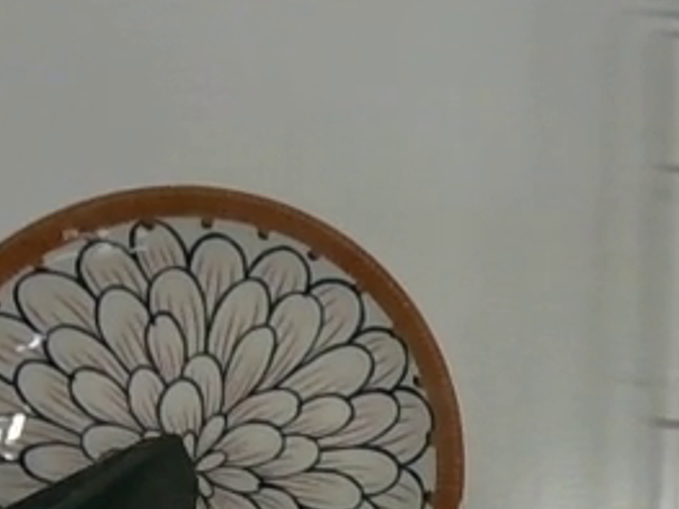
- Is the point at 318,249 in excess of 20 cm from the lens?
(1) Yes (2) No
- (1) Yes
